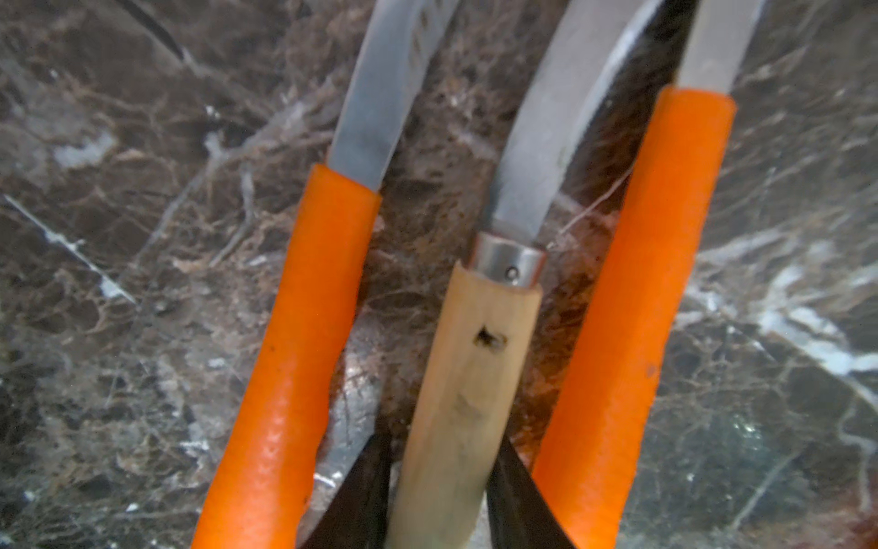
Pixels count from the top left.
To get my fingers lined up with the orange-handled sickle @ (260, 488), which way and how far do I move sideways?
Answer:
left: 43 millimetres
